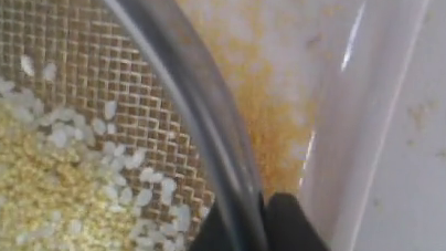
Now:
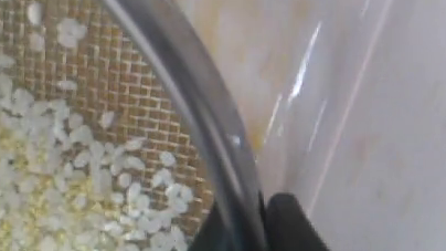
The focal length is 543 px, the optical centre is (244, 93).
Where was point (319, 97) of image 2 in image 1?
[364, 75]
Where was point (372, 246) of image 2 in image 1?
[430, 220]
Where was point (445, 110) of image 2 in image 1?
out of view
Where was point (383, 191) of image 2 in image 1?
[438, 165]
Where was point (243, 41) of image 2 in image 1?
[281, 25]
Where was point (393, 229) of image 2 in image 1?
out of view
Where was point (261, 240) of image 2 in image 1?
on the gripper
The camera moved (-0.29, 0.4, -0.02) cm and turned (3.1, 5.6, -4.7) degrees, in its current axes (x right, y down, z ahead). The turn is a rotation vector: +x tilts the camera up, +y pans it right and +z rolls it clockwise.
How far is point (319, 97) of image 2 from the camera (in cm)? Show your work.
In image 1: (364, 75)
Lens distortion: small
With the camera's turn undone = (364, 75) rotated by (-3.1, -5.6, 4.7) degrees = (309, 112)
Parallax in y = 112 - 97 = 15 px
Pixels from centre = 112 - 93 = 19 px
Depth = (focal length · move down - pixels from centre · move ahead) / parallax = (543 · 0.4 - 19 · (-0.02)) / 15 = (217.2 - (-0.38)) / 15 = 217.58 / 15 = 14.5 cm
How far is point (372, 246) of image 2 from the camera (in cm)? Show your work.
In image 1: (430, 220)
Lens distortion: small
With the camera's turn undone = (430, 220) rotated by (-3.1, -5.6, 4.7) degrees = (363, 260)
Parallax in y = 260 - 246 = 14 px
Pixels from centre = 260 - 93 = 167 px
Depth = (focal length · move down - pixels from centre · move ahead) / parallax = (543 · 0.4 - 167 · (-0.02)) / 14 = (217.2 - (-3.34)) / 14 = 220.54 / 14 = 15.8 cm
